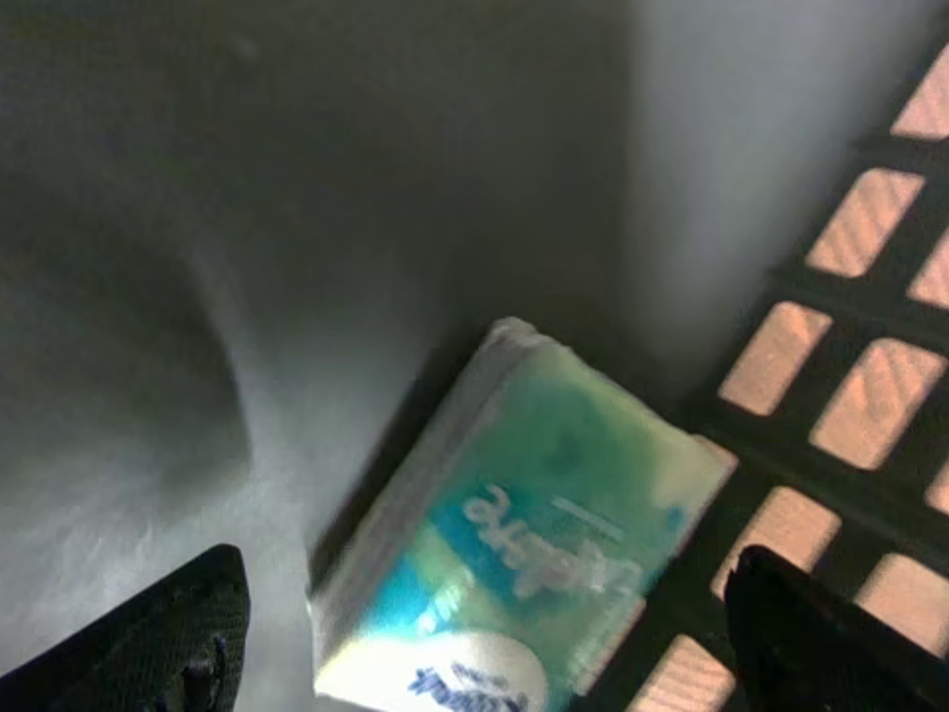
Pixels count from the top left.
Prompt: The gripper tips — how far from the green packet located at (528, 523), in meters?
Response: Something like 0.022m.

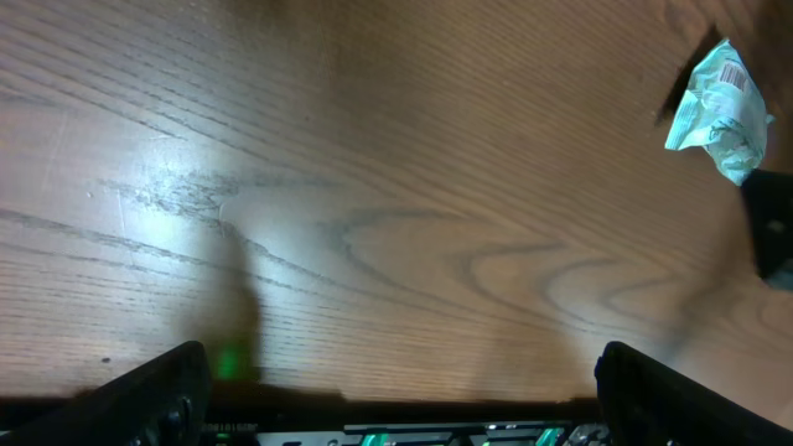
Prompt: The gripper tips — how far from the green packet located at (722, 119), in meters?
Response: Something like 0.340m.

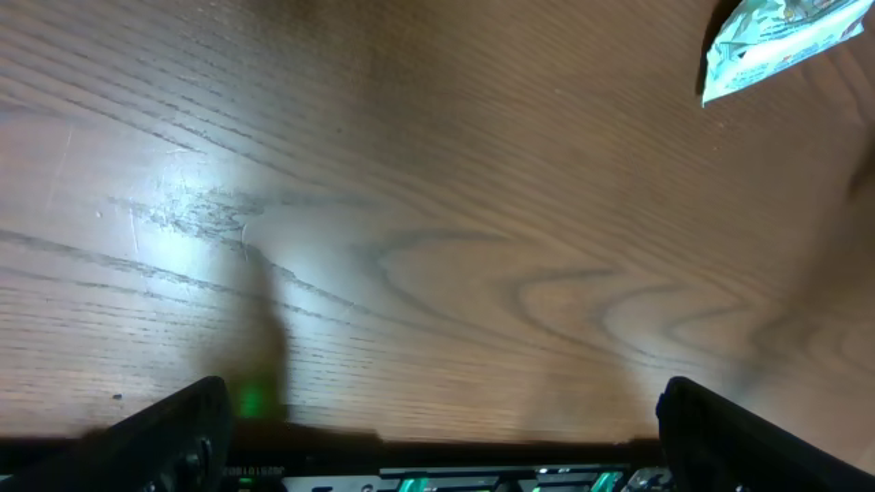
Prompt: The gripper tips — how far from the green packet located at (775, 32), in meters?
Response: Something like 0.328m.

